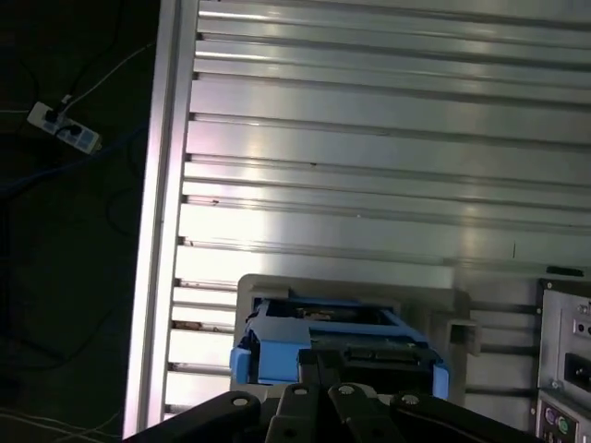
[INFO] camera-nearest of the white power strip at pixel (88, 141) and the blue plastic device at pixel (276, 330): the blue plastic device
